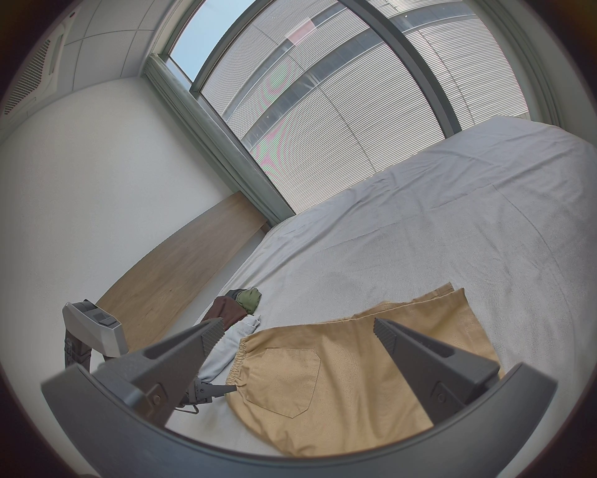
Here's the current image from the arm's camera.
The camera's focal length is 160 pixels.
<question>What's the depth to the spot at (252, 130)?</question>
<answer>Approx. 1.189 m</answer>
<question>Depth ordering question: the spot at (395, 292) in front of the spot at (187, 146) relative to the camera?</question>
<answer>Yes</answer>
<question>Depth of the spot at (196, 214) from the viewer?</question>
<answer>Approx. 1.122 m</answer>
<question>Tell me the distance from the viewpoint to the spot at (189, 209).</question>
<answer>Approx. 1.085 m</answer>
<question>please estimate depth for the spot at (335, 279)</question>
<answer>Approx. 0.403 m</answer>
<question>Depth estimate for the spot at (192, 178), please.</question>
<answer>Approx. 1.173 m</answer>
